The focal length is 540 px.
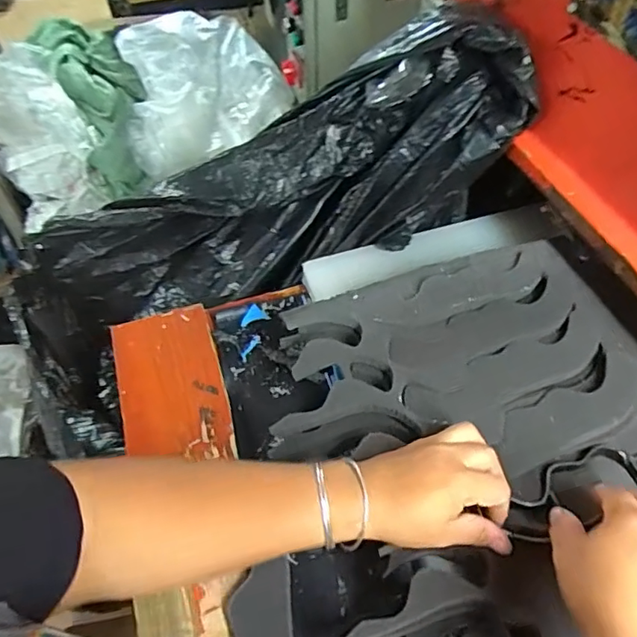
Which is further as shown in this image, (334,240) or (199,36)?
(199,36)

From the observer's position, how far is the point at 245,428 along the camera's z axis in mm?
589

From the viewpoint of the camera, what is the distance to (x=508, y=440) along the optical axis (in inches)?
18.78

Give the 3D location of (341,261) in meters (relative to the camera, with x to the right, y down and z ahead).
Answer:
(0.030, -0.073, 0.695)

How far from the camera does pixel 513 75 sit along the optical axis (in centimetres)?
56.1

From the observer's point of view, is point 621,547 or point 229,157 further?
point 229,157

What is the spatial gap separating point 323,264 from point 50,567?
0.454 m

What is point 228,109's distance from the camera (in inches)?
49.17

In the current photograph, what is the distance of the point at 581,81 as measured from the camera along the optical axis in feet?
1.729

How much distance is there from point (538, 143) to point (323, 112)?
24.9 cm

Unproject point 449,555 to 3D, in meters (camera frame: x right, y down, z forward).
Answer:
(0.113, 0.204, 0.475)

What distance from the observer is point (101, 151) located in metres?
1.234

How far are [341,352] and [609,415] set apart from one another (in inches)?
9.73

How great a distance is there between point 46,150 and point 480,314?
1.077 meters

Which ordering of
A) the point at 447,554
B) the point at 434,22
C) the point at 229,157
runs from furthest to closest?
the point at 229,157, the point at 434,22, the point at 447,554

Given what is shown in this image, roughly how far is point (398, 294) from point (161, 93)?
0.935 meters

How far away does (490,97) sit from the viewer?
0.608 m

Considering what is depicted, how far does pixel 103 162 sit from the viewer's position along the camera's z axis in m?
1.262

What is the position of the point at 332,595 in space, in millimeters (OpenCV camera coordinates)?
(13, 245, 491)

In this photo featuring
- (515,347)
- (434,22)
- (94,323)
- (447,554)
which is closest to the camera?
(447,554)

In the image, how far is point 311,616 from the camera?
47.7cm

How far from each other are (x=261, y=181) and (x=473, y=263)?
27.8 centimetres

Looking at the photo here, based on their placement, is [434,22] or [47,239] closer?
[434,22]
